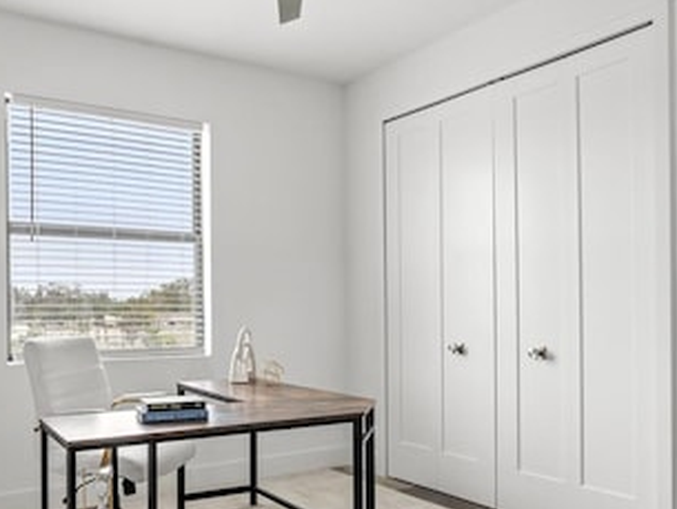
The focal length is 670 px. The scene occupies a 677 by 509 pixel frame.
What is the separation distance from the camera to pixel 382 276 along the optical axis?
490 cm

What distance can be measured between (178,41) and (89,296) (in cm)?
172

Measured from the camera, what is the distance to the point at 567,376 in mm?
3691

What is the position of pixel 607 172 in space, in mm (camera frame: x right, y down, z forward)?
(1306, -392, 3585)

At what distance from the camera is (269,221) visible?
483cm

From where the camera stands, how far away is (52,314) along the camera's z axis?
12.6ft

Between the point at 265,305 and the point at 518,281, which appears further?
the point at 265,305

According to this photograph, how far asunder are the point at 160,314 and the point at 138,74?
1.54m

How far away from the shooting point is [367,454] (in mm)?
2879

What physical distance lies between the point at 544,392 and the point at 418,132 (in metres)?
1.88

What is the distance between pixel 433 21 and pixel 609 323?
204 centimetres

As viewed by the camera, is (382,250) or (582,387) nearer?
(582,387)

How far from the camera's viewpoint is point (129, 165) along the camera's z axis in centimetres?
426

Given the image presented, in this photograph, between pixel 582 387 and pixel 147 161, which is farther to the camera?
pixel 147 161

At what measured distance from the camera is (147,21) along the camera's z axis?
13.1ft

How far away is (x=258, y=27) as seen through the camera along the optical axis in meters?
4.20

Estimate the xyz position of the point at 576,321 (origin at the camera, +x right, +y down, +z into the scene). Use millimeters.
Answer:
(1209, 360, 3664)

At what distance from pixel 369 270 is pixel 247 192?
1.06 meters

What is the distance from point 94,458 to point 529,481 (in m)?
2.37

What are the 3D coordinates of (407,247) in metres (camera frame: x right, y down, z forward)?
(0.44, -0.03, 4.71)

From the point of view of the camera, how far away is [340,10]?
4.02 meters
